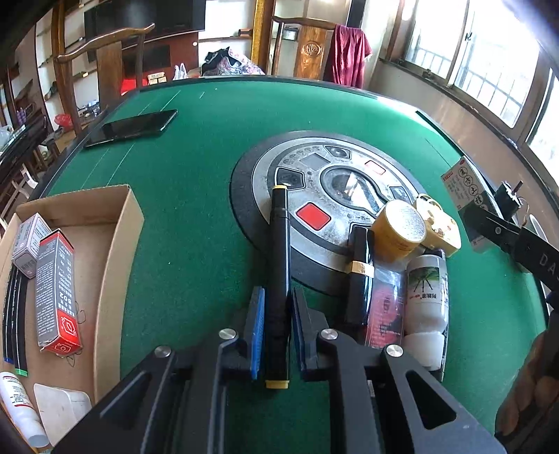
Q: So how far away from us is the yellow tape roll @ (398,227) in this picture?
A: Around 13.1 centimetres
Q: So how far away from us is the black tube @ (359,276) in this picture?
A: Around 12.7 centimetres
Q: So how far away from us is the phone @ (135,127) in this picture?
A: Around 23.5 centimetres
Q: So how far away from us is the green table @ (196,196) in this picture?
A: Around 17.6 centimetres
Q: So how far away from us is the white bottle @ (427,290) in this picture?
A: Around 11.0 centimetres
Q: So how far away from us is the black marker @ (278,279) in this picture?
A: Around 11.9 centimetres
